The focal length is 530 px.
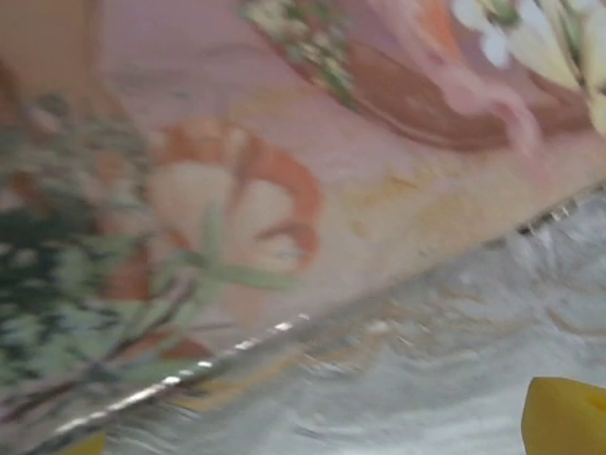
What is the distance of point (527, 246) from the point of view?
0.645 feet

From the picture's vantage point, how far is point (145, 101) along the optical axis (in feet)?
0.358

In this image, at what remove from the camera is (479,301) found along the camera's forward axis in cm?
18.3

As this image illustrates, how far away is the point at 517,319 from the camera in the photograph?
0.624ft

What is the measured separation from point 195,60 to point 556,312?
16.3 centimetres

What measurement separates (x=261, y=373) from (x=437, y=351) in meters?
0.062

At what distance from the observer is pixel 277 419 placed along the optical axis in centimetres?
14.4

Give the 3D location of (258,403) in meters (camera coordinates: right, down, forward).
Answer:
(-0.012, 0.046, 0.142)

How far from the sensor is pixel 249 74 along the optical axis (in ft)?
0.395

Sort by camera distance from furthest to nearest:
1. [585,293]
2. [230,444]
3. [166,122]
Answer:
[585,293], [230,444], [166,122]

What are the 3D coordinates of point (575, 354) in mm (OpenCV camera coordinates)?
(105, 49, 203)

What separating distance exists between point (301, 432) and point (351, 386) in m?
0.020

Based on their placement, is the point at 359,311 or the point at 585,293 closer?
the point at 359,311

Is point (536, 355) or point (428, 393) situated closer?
point (428, 393)

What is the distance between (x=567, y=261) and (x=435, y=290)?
69 millimetres

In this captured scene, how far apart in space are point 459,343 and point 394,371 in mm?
28

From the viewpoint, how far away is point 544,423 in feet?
0.286

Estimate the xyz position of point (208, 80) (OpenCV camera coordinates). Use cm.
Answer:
(-2.1, -3.2, 11.6)

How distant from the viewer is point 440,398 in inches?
6.72

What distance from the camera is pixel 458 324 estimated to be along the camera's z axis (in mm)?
177

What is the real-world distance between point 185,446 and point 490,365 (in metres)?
0.106

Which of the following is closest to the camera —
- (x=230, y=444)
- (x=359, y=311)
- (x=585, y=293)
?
(x=230, y=444)

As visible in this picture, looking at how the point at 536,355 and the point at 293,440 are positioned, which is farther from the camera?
the point at 536,355
